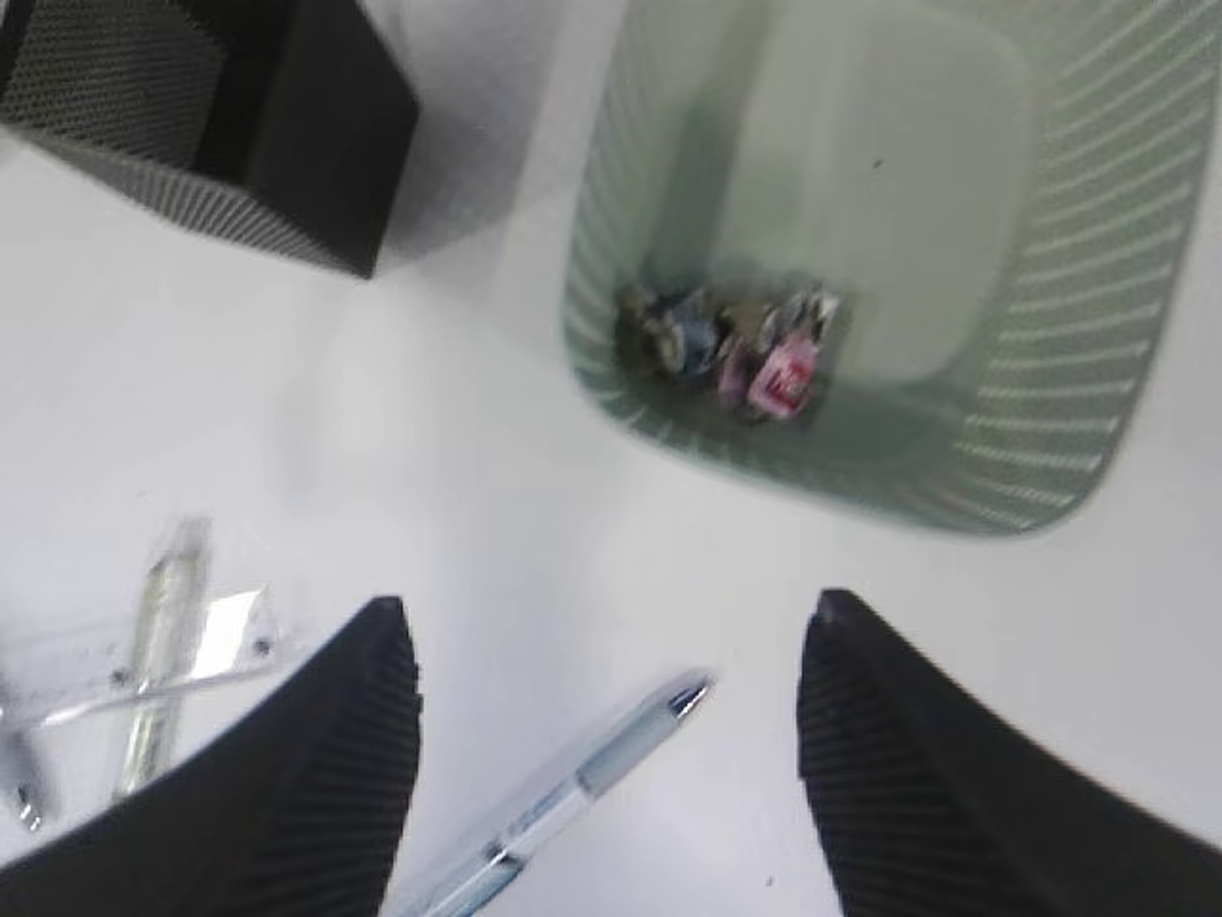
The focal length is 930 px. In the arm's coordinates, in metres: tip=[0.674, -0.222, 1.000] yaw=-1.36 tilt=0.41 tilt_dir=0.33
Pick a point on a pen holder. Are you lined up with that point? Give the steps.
Pen holder: pixel (212, 117)
Going straight down, the gripper lands at: (624, 480)
Gap right in the image ≈ -0.146 m
Gap up in the image ≈ 0.130 m
Image right, in the arm's axes = (cos(yaw), sin(yaw)) = (cos(-1.36), sin(-1.36)) = (0.209, -0.978)
Image up, in the arm's axes = (-sin(yaw), cos(yaw)) = (0.978, 0.209)
Move = gap right × image right + gap up × image up = -0.146 × (0.209, -0.978) + 0.130 × (0.978, 0.209) = (0.097, 0.170) m
Goal = tip + move = (0.674, -0.222) + (0.097, 0.170) = (0.771, -0.052) m
Distance to move = √(0.097² + 0.170²) = 0.196 m
Lined up (within 0.02 m)? 0.196 ≥ 0.02, so no
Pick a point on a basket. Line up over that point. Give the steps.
Basket: pixel (858, 247)
Going straight down, the gripper lands at: (624, 480)
Gap right in the image ≈ 0.083 m
Gap up in the image ≈ 0.081 m
Image right, in the arm's axes = (cos(yaw), sin(yaw)) = (cos(-1.36), sin(-1.36)) = (0.209, -0.978)
Image up, in the arm's axes = (-sin(yaw), cos(yaw)) = (0.978, 0.209)
Move = gap right × image right + gap up × image up = 0.083 × (0.209, -0.978) + 0.081 × (0.978, 0.209) = (0.097, -0.064) m
Goal = tip + move = (0.674, -0.222) + (0.097, -0.064) = (0.771, -0.286) m
Distance to move = √(0.097² + (-0.064)²) = 0.116 m
Already lined up (within 0.02 m)? 0.116 ≥ 0.02, so no
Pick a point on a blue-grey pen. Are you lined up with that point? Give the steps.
Blue-grey pen: pixel (573, 784)
Going straight down, the gripper lands at: (624, 480)
Gap right in the image ≈ -0.017 m
Gap up in the image ≈ -0.101 m
Image right, in the arm's axes = (cos(yaw), sin(yaw)) = (cos(-1.36), sin(-1.36)) = (0.209, -0.978)
Image up, in the arm's axes = (-sin(yaw), cos(yaw)) = (0.978, 0.209)
Move = gap right × image right + gap up × image up = -0.017 × (0.209, -0.978) + (-0.101) × (0.978, 0.209) = (-0.102, -0.004) m
Goal = tip + move = (0.674, -0.222) + (-0.102, -0.004) = (0.572, -0.226) m
Distance to move = √((-0.102)² + (-0.004)²) = 0.102 m
Lined up (within 0.02 m)? 0.102 ≥ 0.02, so no
